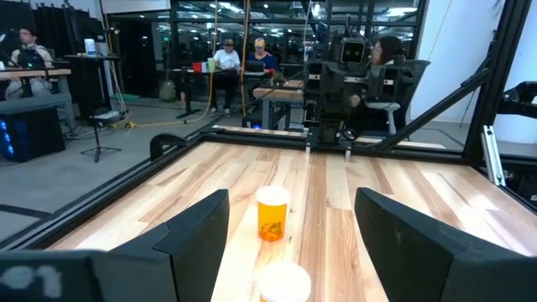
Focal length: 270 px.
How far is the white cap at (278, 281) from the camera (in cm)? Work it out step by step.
True span ≈ 4.5 cm
Edges: (258, 281), (310, 281)
Span in pixels = 310 − 258 = 52 px
Distance = focal length × true span / span in pixels = 270 × 4.5 / 52 = 23.4 cm
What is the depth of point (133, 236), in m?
0.381
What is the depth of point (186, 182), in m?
0.546
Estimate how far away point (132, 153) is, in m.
3.055
